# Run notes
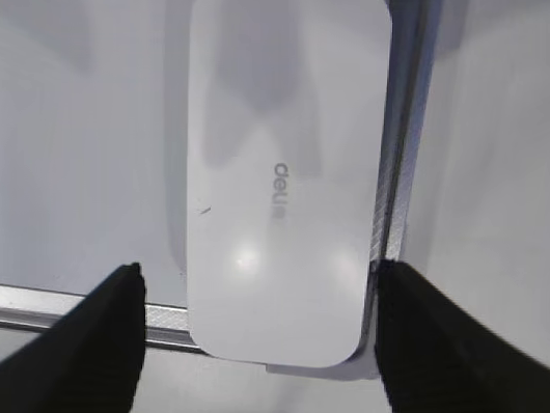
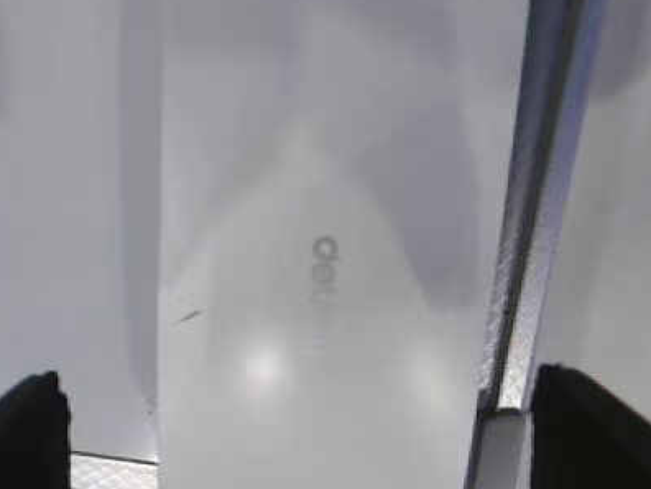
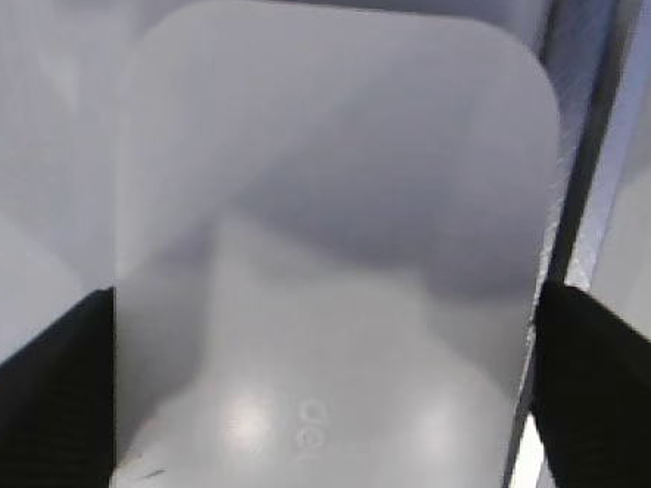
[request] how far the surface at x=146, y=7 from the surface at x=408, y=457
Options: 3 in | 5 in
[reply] 3 in
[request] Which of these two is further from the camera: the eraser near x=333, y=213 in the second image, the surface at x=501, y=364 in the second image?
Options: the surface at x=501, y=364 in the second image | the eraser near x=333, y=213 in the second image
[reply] the surface at x=501, y=364 in the second image
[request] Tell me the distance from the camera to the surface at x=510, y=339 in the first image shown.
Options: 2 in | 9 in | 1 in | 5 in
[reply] 9 in
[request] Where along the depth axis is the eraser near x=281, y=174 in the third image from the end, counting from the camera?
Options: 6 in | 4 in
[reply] 6 in
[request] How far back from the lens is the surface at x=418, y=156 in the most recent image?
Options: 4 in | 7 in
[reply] 4 in
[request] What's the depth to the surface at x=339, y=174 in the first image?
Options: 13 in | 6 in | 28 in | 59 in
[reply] 6 in
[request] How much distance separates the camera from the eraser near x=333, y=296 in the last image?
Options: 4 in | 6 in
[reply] 4 in
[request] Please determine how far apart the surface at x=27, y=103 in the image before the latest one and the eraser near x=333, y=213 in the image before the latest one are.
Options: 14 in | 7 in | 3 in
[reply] 3 in
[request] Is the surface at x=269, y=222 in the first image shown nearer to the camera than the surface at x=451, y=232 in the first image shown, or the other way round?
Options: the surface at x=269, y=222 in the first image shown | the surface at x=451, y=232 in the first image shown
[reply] the surface at x=269, y=222 in the first image shown
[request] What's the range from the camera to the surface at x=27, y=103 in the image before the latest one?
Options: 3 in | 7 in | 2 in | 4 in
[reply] 7 in
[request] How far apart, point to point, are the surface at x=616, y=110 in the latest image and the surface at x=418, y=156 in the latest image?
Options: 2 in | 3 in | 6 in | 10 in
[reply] 2 in
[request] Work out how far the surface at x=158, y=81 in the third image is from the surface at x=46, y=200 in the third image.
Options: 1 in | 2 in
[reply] 2 in
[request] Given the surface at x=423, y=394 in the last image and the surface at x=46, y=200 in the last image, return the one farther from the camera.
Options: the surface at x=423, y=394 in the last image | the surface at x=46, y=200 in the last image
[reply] the surface at x=46, y=200 in the last image
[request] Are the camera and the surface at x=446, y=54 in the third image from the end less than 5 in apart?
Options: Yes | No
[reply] No
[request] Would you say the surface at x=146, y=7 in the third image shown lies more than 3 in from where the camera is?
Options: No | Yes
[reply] Yes
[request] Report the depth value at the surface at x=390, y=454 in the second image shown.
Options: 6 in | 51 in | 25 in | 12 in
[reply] 6 in
